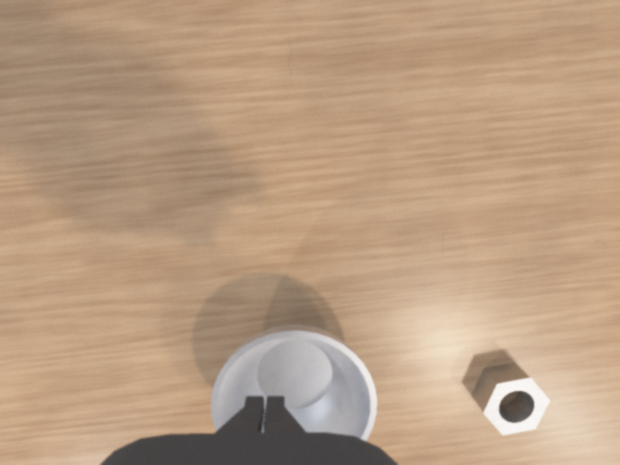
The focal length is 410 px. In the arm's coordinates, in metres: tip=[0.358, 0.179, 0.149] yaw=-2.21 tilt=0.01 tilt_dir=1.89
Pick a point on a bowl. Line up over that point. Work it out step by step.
Bowl: at (301, 378)
Where the gripper would land: (274, 332)
Offset right in the picture ≈ 0.014 m
Offset up in the picture ≈ -0.036 m
Picture right, in the arm's axes = (cos(yaw), sin(yaw)) = (cos(-2.21), sin(-2.21)) = (-0.597, -0.803)
Picture up, in the arm's axes = (-sin(yaw), cos(yaw)) = (0.803, -0.597)
Move = offset right · picture right + offset up · picture up = 0.014 · (-0.597, -0.803) + (-0.036) · (0.803, -0.597) = (-0.037, 0.010) m
Target = tip + move = (0.358, 0.179) + (-0.037, 0.010) = (0.321, 0.189) m
Distance to move = √((-0.037)² + 0.010²) = 0.038 m
Lined up to begin with (within 0.02 m)? 0.038 ≥ 0.02, so no
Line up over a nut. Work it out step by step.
Nut: at (518, 407)
Where the gripper would land: (274, 332)
Offset right in the picture ≈ 0.140 m
Offset up in the picture ≈ -0.052 m
Picture right, in the arm's axes = (cos(yaw), sin(yaw)) = (cos(-2.21), sin(-2.21)) = (-0.597, -0.803)
Picture up, in the arm's axes = (-sin(yaw), cos(yaw)) = (0.803, -0.597)
Move = offset right · picture right + offset up · picture up = 0.140 · (-0.597, -0.803) + (-0.052) · (0.803, -0.597) = (-0.125, -0.081) m
Target = tip + move = (0.358, 0.179) + (-0.125, -0.081) = (0.233, 0.098) m
Distance to move = √((-0.125)² + (-0.081)²) = 0.149 m
Lined up to begin with (within 0.02 m)? 0.149 ≥ 0.02, so no
